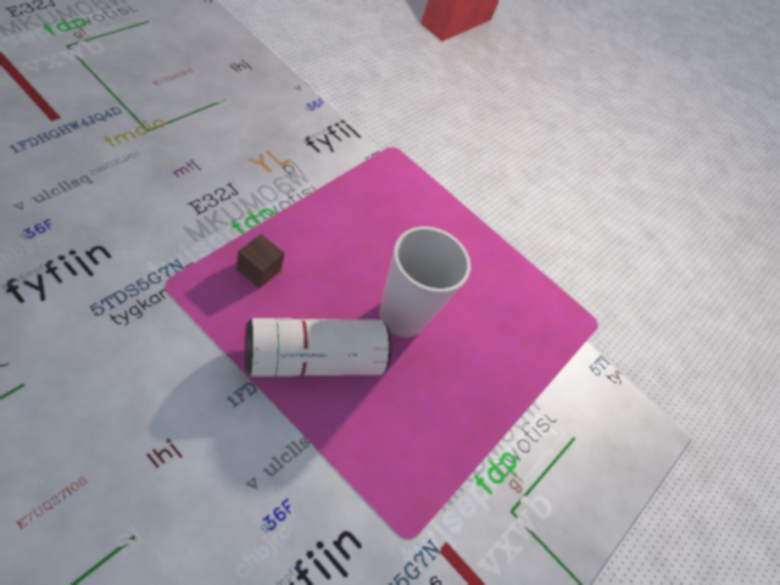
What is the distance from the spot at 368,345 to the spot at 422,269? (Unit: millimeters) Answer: approx. 112 mm
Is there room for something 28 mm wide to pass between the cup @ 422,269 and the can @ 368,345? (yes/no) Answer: no
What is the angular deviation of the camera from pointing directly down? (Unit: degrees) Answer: approx. 36°
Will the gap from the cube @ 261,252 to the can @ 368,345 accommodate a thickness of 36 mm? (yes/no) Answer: yes
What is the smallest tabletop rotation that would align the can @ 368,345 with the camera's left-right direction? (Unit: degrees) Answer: approx. 8°
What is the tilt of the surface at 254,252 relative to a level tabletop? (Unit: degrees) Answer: approx. 1°
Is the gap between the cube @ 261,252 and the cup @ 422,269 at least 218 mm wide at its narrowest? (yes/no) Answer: no
